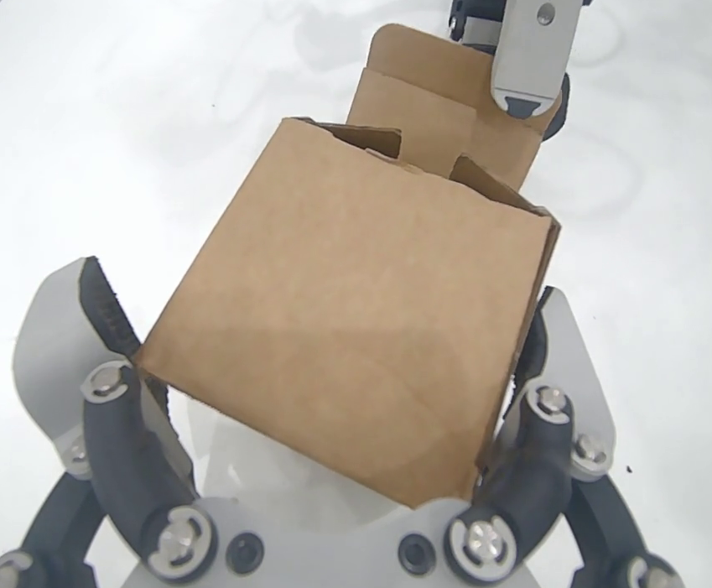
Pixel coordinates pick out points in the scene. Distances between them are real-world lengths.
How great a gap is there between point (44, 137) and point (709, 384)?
35.3 cm

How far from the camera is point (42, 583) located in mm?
61

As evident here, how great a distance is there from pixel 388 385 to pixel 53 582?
2.77 inches

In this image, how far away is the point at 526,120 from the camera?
0.148 metres

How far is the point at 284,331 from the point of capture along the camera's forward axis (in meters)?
0.093

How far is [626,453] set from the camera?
6.62 inches

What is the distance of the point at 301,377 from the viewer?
9.0cm

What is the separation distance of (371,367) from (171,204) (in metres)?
0.152

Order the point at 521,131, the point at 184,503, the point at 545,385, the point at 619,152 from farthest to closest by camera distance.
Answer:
the point at 619,152, the point at 521,131, the point at 545,385, the point at 184,503

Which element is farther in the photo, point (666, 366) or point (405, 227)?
point (666, 366)

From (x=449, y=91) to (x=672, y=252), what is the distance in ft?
0.471

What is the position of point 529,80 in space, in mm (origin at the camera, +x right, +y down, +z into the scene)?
(57, -70, 129)

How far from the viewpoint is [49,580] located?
0.206 feet

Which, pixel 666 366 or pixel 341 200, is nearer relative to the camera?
pixel 341 200

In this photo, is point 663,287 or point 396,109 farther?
point 663,287

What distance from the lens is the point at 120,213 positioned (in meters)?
0.190

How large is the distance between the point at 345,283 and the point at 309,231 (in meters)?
0.017

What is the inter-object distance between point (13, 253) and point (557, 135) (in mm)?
288

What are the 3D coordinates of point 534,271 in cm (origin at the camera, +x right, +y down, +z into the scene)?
(4.6, -0.6, 10.4)

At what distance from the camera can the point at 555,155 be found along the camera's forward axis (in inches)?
8.50

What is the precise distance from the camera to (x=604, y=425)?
0.286 ft

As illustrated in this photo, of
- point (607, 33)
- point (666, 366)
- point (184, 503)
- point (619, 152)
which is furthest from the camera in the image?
point (607, 33)

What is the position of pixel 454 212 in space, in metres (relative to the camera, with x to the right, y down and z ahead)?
(0.026, -0.022, 0.107)
